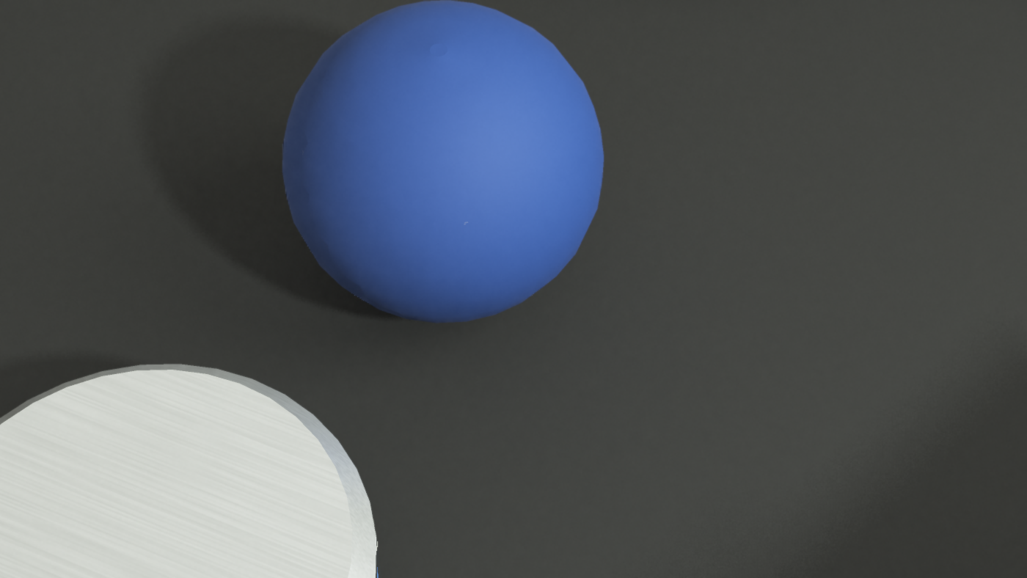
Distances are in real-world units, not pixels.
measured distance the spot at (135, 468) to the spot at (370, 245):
62 millimetres.
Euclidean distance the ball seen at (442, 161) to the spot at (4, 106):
140 millimetres.
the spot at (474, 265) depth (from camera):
343 millimetres.
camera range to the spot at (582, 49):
433 millimetres.
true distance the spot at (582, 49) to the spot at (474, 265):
108 millimetres.
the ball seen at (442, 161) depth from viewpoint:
334 millimetres.
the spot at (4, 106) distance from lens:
421 millimetres.
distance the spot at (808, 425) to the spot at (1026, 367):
50 millimetres.
